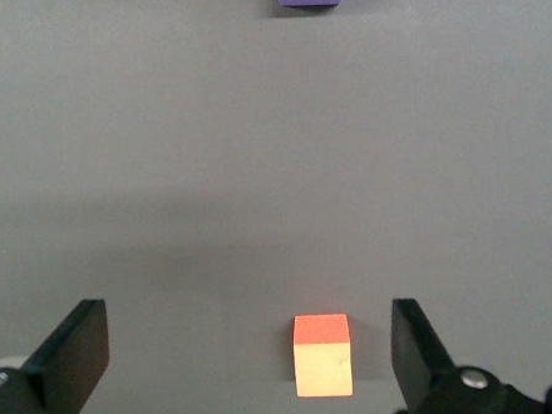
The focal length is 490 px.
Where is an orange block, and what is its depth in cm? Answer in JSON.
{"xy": [323, 349], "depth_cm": 50.7}
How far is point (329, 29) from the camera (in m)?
0.51
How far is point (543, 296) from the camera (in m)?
0.54
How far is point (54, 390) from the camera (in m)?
0.12
